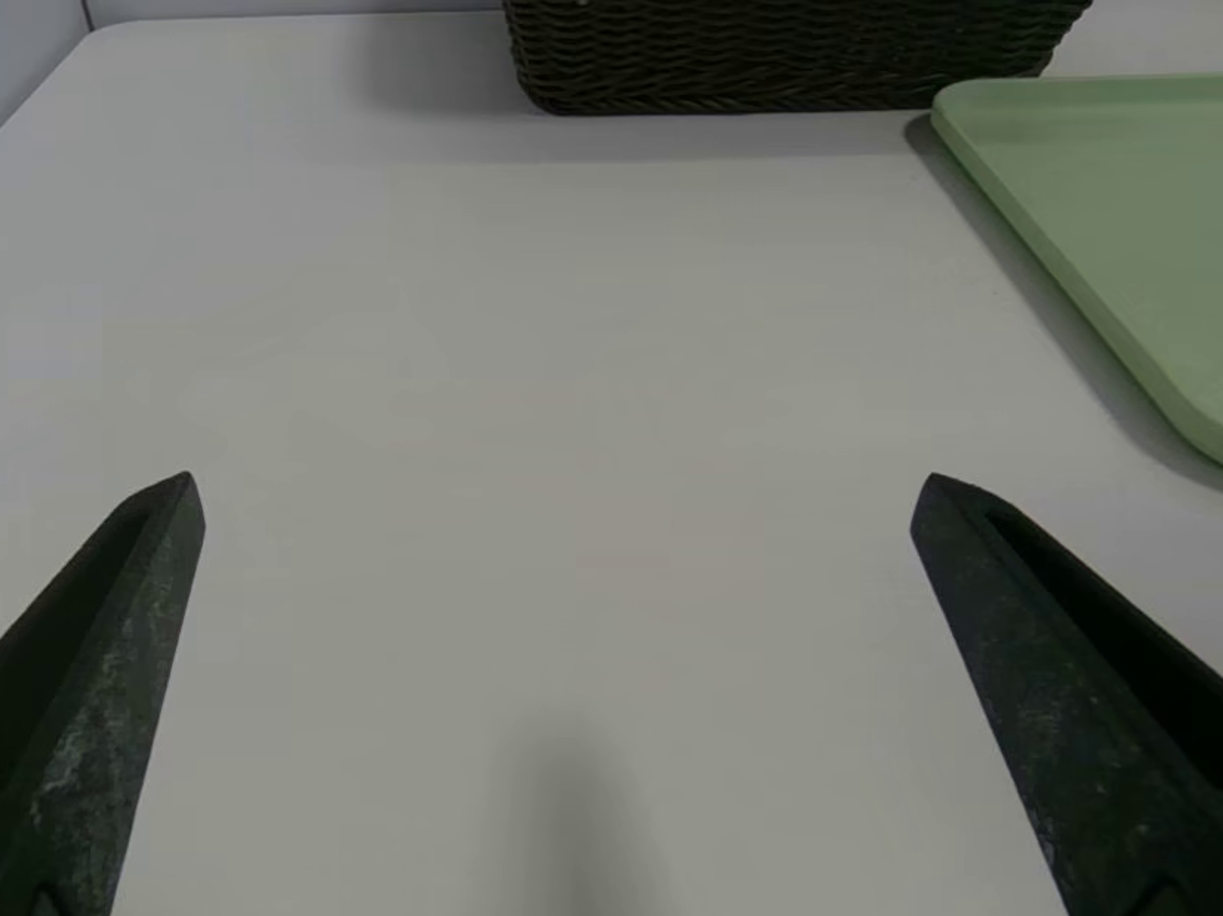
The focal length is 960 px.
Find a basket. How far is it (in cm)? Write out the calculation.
Location: (616, 56)
Endpoints: (514, 56), (1050, 56)
Apparent size = 1050 - 514 = 536 px
True size ≈ 23.3 cm
Depth = focal length × true size / apparent size = 960 × 23.3 / 536 = 41.7 cm
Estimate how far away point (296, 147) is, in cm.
42.5
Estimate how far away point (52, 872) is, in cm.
7.5
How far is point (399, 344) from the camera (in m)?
0.312
